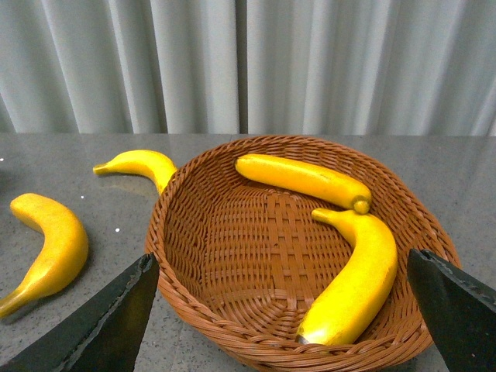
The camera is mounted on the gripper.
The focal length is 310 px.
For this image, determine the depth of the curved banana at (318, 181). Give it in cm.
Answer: About 37.6 centimetres.
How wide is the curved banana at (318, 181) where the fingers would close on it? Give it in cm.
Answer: About 3.7 centimetres.
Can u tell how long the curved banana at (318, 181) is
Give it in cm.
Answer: About 17.6 centimetres.
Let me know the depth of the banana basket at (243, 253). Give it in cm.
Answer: About 31.5 centimetres.
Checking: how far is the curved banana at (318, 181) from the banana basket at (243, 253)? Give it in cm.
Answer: About 13.1 centimetres.
